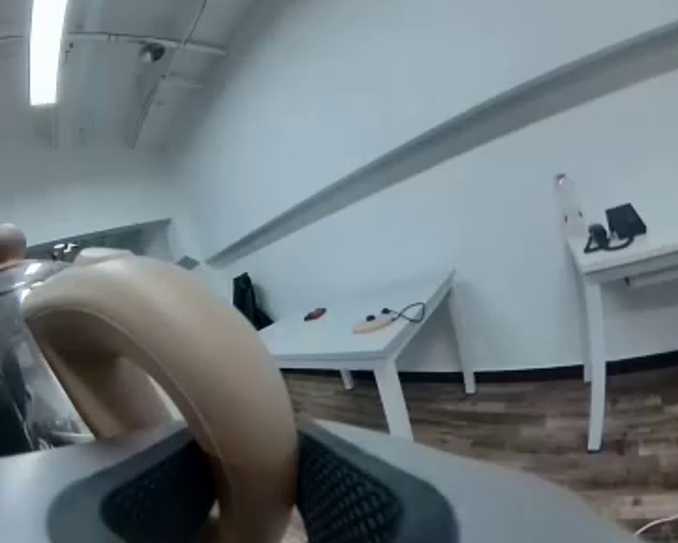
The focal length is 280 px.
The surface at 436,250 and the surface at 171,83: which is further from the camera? the surface at 171,83
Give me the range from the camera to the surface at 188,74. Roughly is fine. 2.1 m
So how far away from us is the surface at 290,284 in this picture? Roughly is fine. 2.5 m
